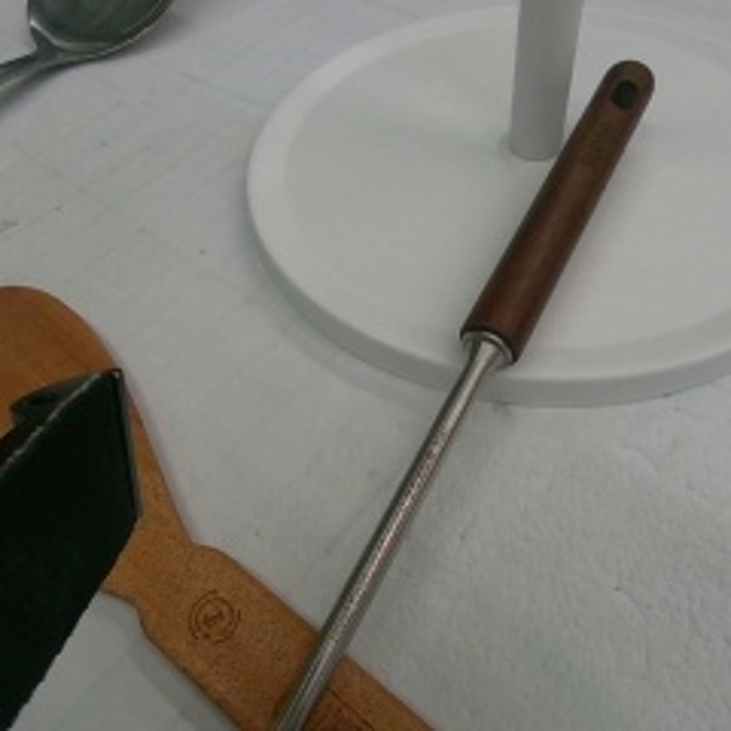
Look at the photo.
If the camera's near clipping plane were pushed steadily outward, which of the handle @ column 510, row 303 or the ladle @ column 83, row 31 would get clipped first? the handle
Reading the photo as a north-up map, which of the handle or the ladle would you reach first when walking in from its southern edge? the handle
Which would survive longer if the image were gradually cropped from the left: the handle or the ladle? the handle
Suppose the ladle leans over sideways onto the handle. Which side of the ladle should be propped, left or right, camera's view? right
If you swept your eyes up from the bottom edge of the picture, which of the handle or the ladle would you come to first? the handle
